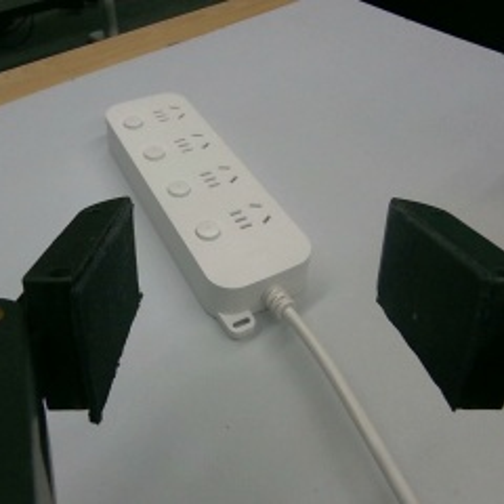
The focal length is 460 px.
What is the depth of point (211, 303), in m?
0.262
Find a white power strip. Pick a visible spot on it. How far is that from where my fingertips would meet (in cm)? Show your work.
Where the fingertips would meet: pixel (247, 232), depth: about 10.8 cm
White power strip: pixel (238, 244), depth: about 26.7 cm
Forward = object depth - fingertip depth = 26.7 - 10.8 = 15.9 cm
Right of the fingertips: about 0.2 cm
Down from the fingertips: about 0.0 cm
Distance = sqrt(forward^2 + right^2 + down^2) = sqrt(15.9^2 + 0.2^2 + 0.0^2) = 15.9 cm
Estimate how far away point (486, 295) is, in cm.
7.5
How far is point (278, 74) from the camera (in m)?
0.462
